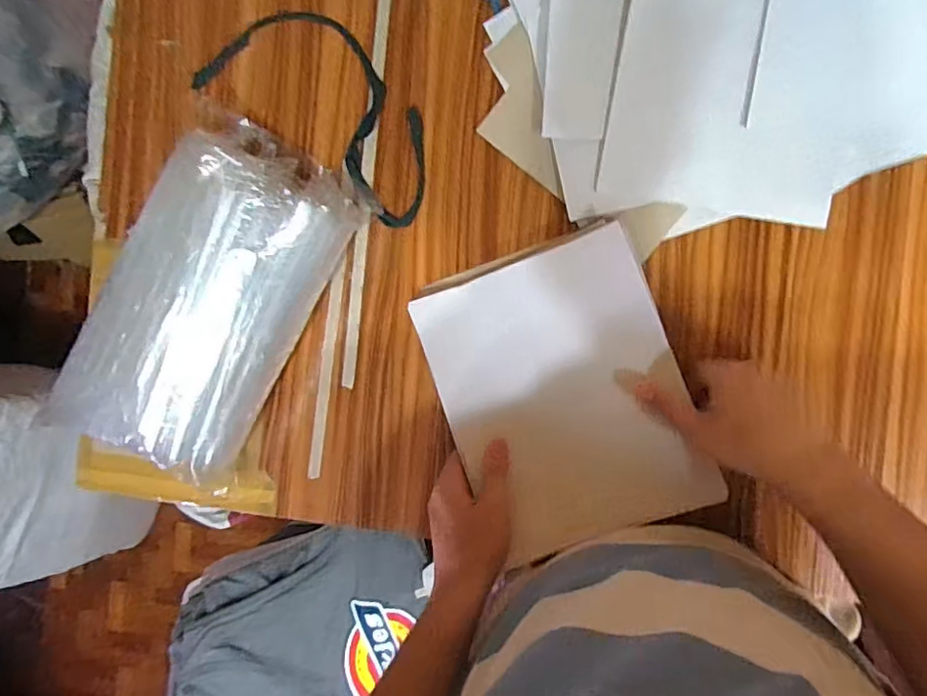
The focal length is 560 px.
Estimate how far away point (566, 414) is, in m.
0.49
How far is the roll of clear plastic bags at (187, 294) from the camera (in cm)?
52.2
